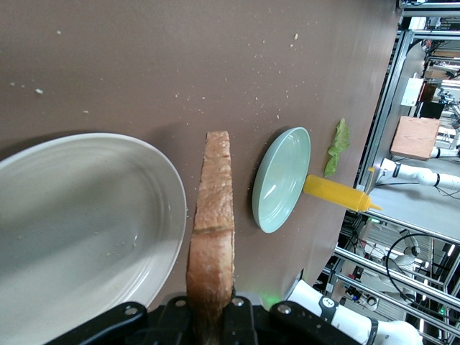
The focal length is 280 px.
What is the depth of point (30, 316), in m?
0.21
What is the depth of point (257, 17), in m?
0.33
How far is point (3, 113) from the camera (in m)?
0.16
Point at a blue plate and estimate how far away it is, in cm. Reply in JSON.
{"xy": [282, 172], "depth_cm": 52.3}
